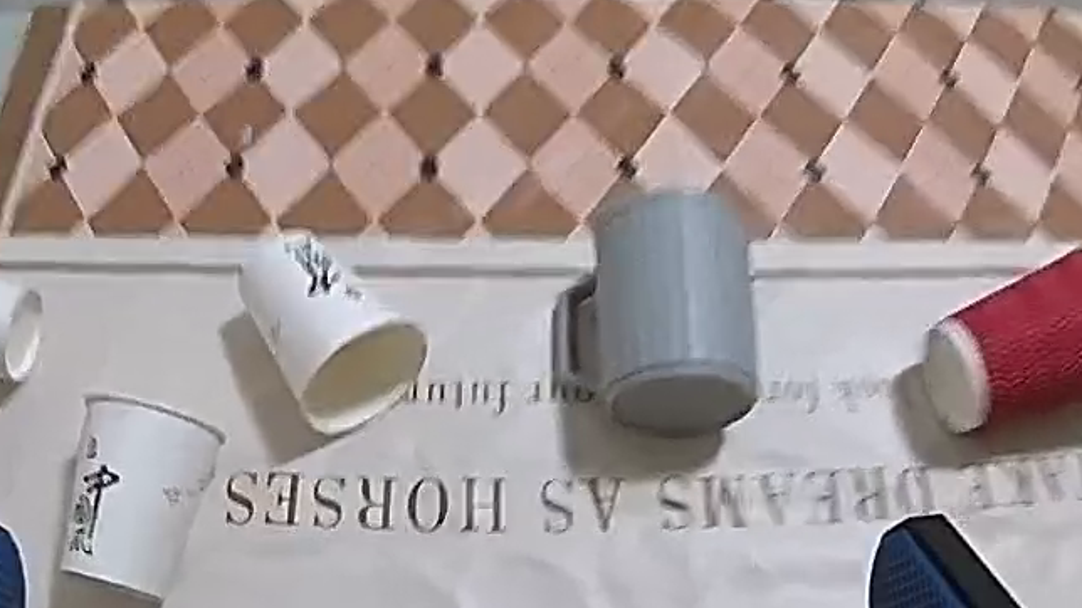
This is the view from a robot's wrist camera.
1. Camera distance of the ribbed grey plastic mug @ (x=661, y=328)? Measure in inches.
19.0 in
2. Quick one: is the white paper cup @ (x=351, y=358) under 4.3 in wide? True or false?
true
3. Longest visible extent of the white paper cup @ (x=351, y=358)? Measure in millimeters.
108 mm
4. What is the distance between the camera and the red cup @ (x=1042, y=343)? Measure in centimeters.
47.0 cm
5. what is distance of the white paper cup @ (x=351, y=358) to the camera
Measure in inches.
21.3 in
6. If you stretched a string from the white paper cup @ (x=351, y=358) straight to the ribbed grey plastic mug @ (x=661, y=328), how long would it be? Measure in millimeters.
164 mm
